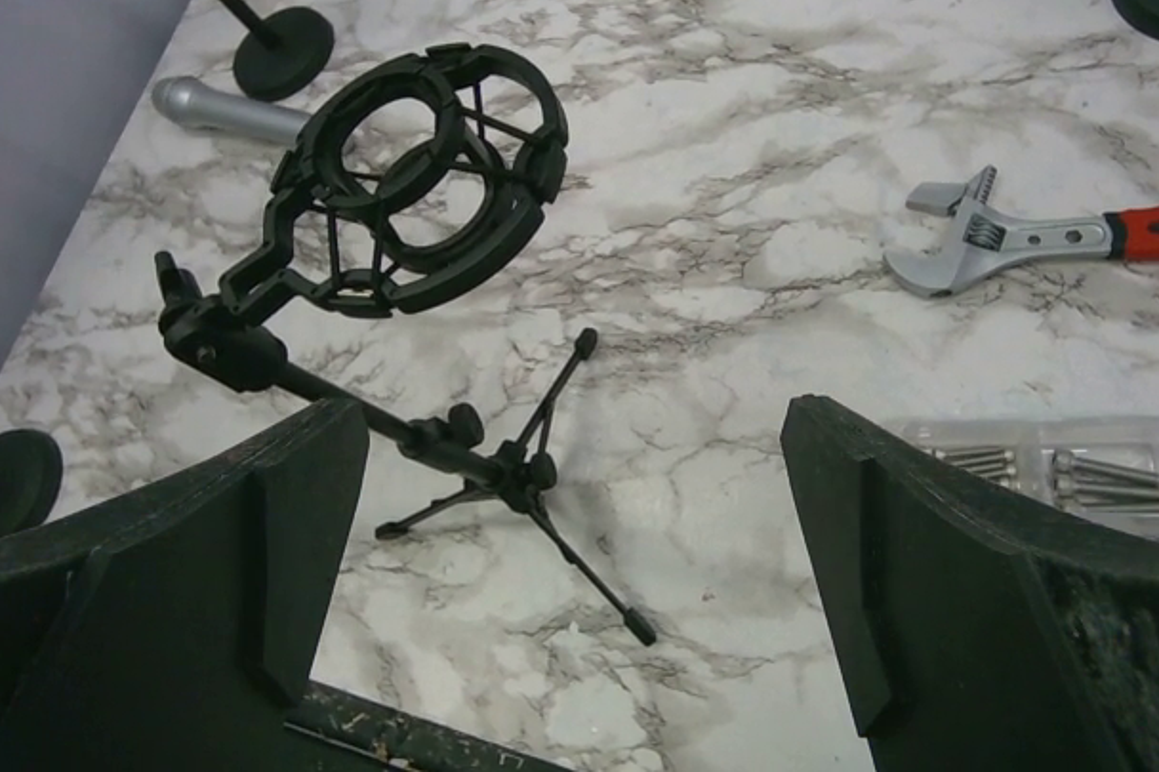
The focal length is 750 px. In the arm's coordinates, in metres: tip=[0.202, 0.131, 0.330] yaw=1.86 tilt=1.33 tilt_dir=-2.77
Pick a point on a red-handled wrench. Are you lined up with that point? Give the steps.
Red-handled wrench: at (1037, 237)
Spot straight below the gripper: (764, 585)
Offset right in the picture: about 0.182 m
Offset up in the picture: about 0.187 m
Picture right, in the arm's axes = (cos(yaw), sin(yaw)) = (cos(1.86), sin(1.86)) = (-0.285, 0.958)
Picture up, in the arm's axes = (-sin(yaw), cos(yaw)) = (-0.958, -0.285)
Move = offset right * picture right + offset up * picture up = 0.182 * (-0.285, 0.958) + 0.187 * (-0.958, -0.285) = (-0.231, 0.121) m
Target = tip + move = (0.202, 0.131) + (-0.231, 0.121) = (-0.029, 0.252) m
Distance to move = sqrt((-0.231)^2 + 0.121^2) = 0.261 m
Lined up (within 0.02 m)? 0.261 >= 0.02, so no
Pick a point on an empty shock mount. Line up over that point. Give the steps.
Empty shock mount: at (418, 182)
Spot straight below the gripper: (764, 585)
Offset right in the picture: about -0.050 m
Offset up in the picture: about 0.077 m
Picture right, in the arm's axes = (cos(yaw), sin(yaw)) = (cos(1.86), sin(1.86)) = (-0.285, 0.958)
Picture up, in the arm's axes = (-sin(yaw), cos(yaw)) = (-0.958, -0.285)
Move = offset right * picture right + offset up * picture up = -0.050 * (-0.285, 0.958) + 0.077 * (-0.958, -0.285) = (-0.060, -0.070) m
Target = tip + move = (0.202, 0.131) + (-0.060, -0.070) = (0.142, 0.061) m
Distance to move = sqrt((-0.060)^2 + (-0.070)^2) = 0.092 m
Already lined up (within 0.02 m)? 0.092 >= 0.02, so no
